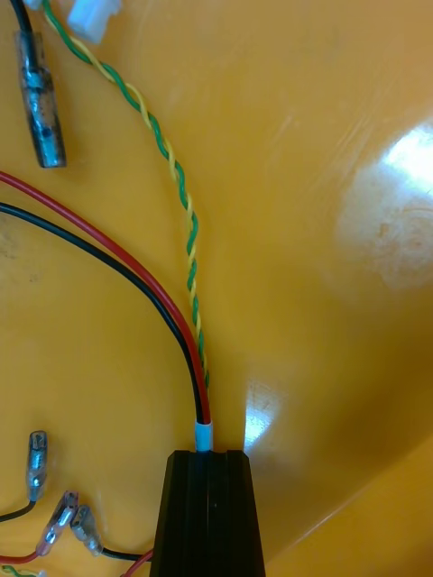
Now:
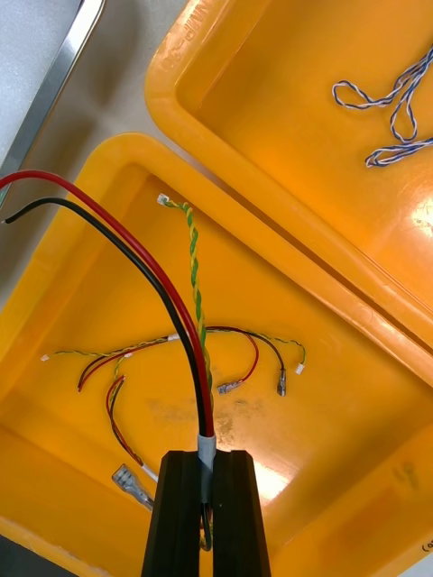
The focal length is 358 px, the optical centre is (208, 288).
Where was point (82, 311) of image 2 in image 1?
out of view
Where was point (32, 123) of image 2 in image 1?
out of view
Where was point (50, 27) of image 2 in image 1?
out of view
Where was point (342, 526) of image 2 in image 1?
out of view
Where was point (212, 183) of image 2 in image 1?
out of view
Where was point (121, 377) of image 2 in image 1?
out of view
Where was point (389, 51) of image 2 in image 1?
out of view
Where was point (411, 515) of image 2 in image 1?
out of view
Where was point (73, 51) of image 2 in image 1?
out of view
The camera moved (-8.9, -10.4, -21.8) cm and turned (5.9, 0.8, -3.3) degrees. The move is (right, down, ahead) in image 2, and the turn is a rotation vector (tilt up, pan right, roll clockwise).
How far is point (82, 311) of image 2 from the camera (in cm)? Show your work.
Match in image 1: out of view, so can't triangulate
Estimated depth ~ 27.9 cm
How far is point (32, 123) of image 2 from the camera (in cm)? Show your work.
Match in image 1: out of view, so can't triangulate
Estimated depth ~ 20.8 cm
